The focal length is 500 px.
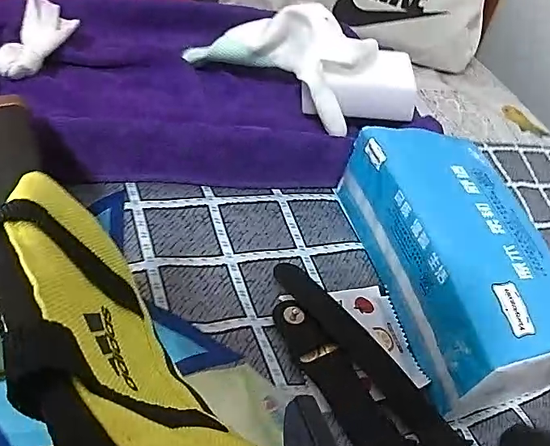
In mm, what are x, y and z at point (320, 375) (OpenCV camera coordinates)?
(22, 69, 220)

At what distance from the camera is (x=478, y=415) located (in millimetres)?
230

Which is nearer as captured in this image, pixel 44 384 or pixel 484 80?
pixel 44 384

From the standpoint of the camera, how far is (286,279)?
25.6 cm

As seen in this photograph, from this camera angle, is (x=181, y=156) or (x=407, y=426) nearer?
(x=407, y=426)

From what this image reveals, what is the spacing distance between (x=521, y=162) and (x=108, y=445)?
0.432 metres

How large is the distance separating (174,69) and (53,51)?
0.094m

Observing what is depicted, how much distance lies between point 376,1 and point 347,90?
0.611 ft

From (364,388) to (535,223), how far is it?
9.45 inches

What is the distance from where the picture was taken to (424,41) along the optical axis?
1.653 ft

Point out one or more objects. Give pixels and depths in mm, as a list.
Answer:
- knotted white sock (32,44): 315 mm
- white block (377,85): 338 mm
- purple towel (174,109): 327 mm

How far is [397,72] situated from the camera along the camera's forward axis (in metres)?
0.340

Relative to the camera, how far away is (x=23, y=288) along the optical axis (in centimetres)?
9.2

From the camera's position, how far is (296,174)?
300 millimetres

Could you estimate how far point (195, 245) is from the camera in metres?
0.259

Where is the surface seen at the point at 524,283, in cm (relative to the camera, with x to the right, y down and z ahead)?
(12.2, 2.6, 21.9)

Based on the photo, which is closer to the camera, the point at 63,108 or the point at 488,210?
the point at 488,210

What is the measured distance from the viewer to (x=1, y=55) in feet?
0.973
